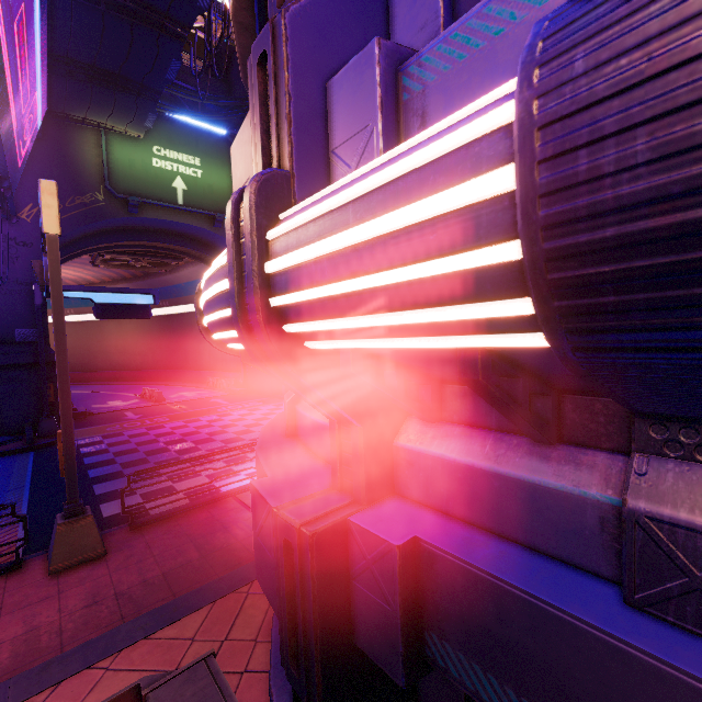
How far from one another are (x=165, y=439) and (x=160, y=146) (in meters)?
17.7

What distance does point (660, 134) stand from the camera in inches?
21.7

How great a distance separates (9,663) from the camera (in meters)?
4.59

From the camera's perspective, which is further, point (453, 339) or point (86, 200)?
point (86, 200)

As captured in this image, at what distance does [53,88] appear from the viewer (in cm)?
1544

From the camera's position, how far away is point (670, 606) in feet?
3.99

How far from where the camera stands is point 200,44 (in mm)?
67875

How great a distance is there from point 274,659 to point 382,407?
341 centimetres

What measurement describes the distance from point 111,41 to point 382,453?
62.7 feet

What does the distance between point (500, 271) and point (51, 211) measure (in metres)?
8.63

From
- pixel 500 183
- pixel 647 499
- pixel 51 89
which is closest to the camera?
pixel 500 183

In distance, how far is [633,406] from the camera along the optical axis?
4.03 ft

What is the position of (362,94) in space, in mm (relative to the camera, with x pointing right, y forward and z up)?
(57, 1732, 1264)

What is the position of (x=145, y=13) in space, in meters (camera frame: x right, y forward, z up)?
(-7.06, 12.05, 11.58)

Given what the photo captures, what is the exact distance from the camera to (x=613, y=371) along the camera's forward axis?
0.83 m

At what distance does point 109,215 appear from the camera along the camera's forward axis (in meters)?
20.3

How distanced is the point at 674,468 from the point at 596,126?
1318 millimetres

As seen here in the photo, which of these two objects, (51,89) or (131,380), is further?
(131,380)

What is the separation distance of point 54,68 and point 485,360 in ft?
70.8

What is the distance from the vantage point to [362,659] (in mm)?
2115

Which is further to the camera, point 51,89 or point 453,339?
point 51,89

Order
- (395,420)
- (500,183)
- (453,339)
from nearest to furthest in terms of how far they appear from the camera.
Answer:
(500,183) → (453,339) → (395,420)

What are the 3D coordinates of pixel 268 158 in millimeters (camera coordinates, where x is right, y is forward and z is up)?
(-471, 1997, 1095)
